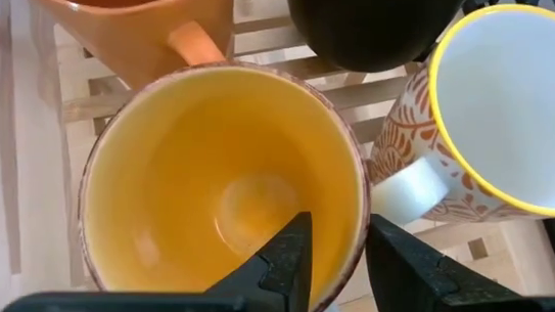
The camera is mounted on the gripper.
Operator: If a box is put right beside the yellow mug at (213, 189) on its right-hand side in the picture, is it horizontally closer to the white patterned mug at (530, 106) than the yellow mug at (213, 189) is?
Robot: yes
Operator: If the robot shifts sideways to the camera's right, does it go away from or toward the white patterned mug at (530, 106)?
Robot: toward
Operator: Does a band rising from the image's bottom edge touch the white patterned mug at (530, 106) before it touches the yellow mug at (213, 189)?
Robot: no
